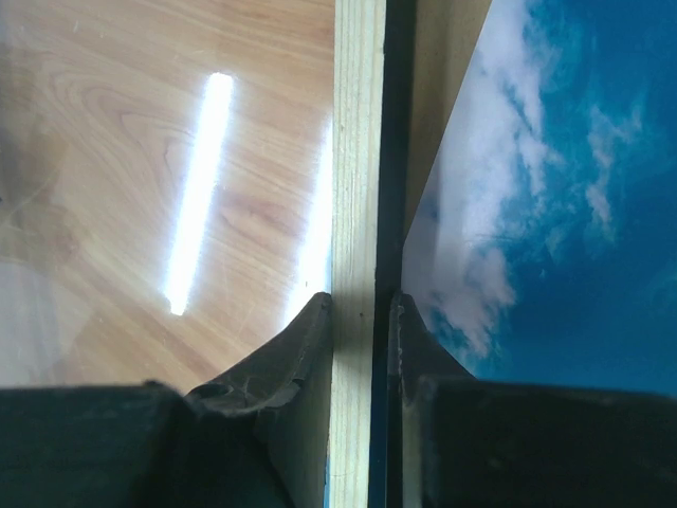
What's the z-distance of pixel 628,66 from the camera? Roughly is fine.

Somewhere near 101 mm.

the depth at pixel 418,179? Roughly is fine.

Its depth is about 141 mm.

nearer the camera? pixel 542,183 or pixel 294,415

Pixel 294,415 is closer.

Is pixel 670,215 nearer the camera than pixel 55,126 is? Return a boolean.

True

Say the depth of pixel 264,311. Roughly is fine.

That's 205 mm.

